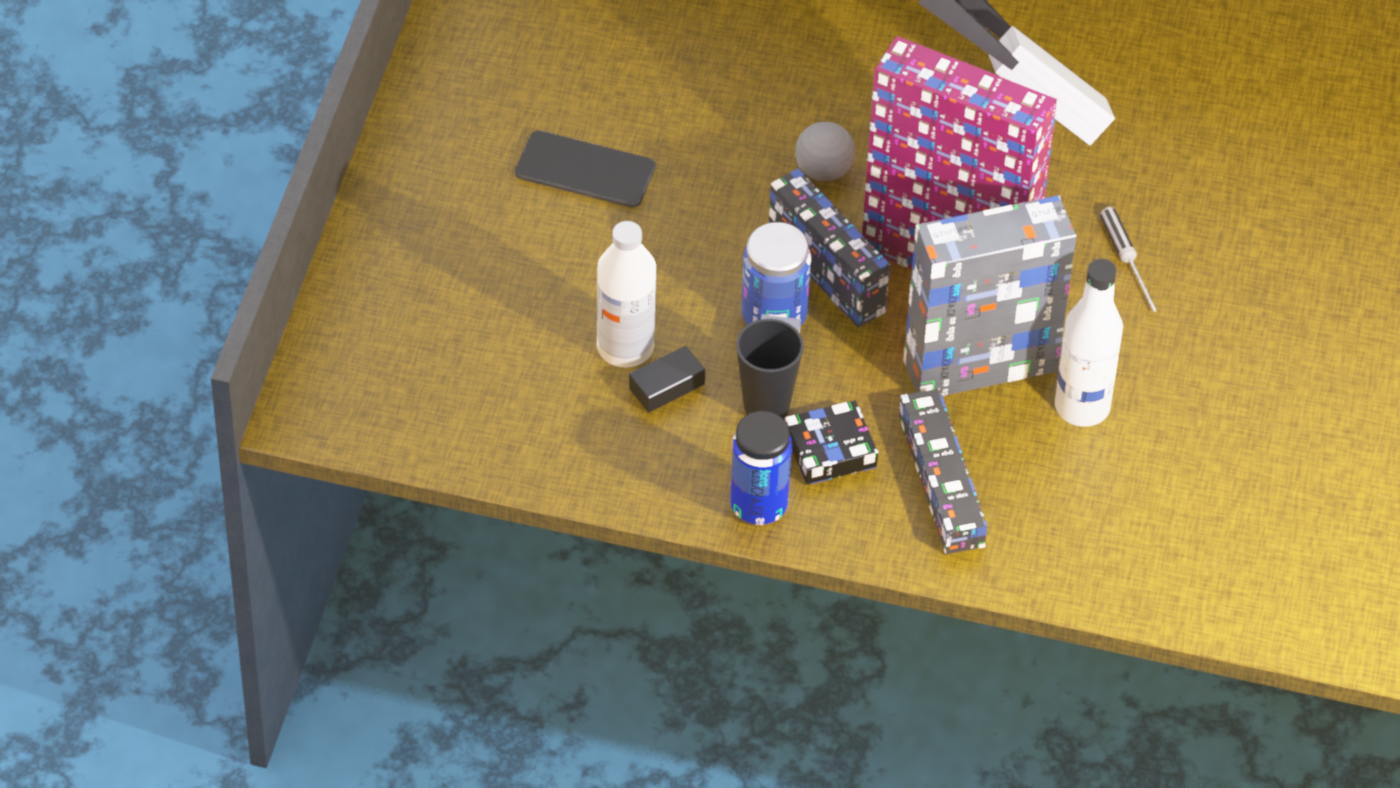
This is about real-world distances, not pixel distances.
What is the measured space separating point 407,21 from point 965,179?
29.36 inches

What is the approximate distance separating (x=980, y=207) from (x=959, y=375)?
7.16 inches

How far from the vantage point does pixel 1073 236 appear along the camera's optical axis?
15.797 ft

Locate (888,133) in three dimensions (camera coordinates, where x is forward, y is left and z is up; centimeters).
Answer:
(492.6, -20.1, 27.8)

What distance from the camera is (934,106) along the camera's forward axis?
15.935 feet

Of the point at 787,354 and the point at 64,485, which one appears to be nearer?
the point at 787,354

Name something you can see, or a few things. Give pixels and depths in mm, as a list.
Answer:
- block (667, 379): 4947 mm
- box (833, 248): 4987 mm

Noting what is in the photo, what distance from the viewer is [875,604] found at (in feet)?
18.25

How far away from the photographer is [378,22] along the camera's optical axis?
16.914ft

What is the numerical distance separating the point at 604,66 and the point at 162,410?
82.5 cm

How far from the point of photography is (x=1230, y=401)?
4.98 m

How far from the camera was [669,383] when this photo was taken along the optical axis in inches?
194.65

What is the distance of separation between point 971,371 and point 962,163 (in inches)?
8.95

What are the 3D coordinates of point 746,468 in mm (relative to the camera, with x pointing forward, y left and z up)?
(4790, -48, -77)

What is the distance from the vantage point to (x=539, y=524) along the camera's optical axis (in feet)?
16.04

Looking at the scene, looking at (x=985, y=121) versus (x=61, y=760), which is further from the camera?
(x=61, y=760)

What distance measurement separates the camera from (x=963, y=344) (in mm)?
4912

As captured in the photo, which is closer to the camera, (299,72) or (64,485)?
(64,485)
